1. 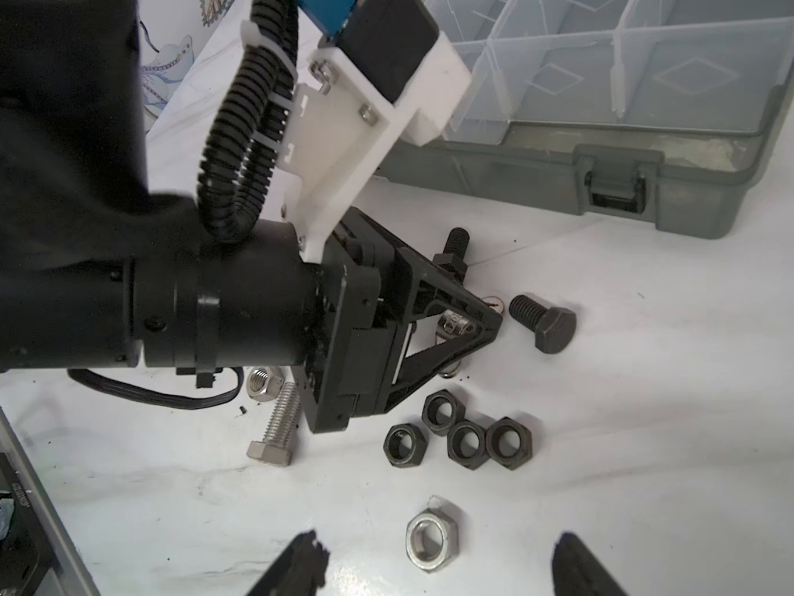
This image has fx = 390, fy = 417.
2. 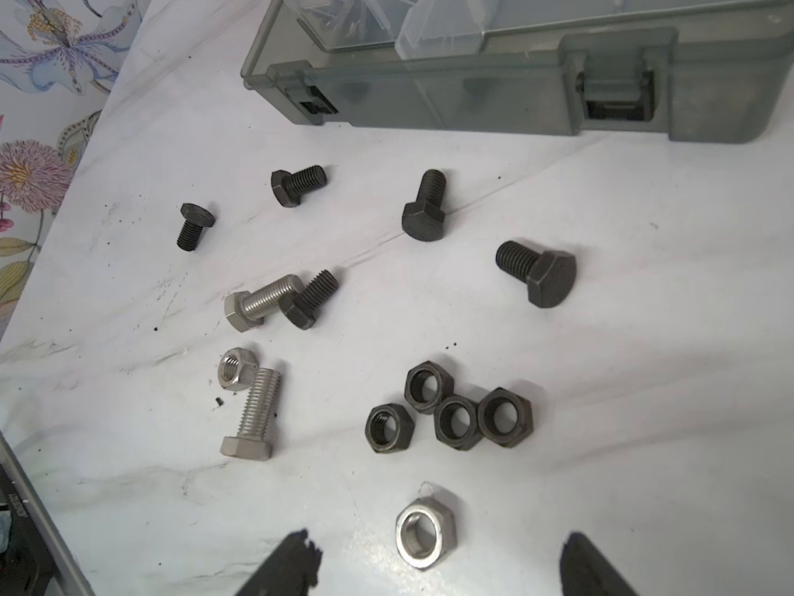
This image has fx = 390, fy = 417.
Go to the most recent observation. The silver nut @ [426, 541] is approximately 0.03 m in width.
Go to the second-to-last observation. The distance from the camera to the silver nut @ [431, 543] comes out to 0.20 m.
